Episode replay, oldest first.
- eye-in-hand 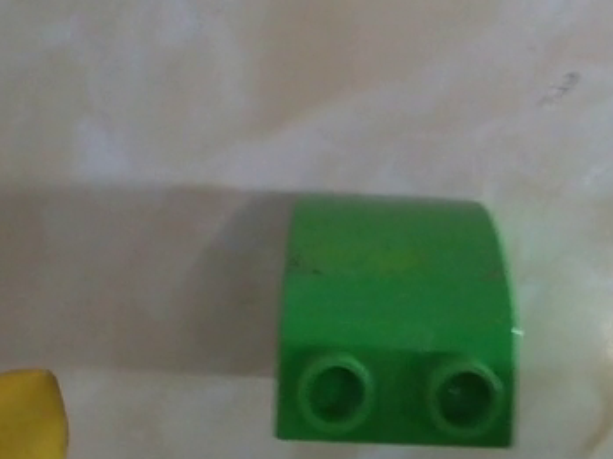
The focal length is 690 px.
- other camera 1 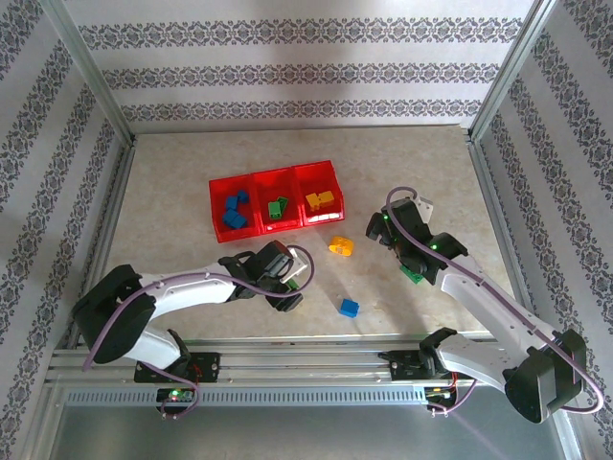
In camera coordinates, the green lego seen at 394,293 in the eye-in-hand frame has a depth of 9.3 cm.
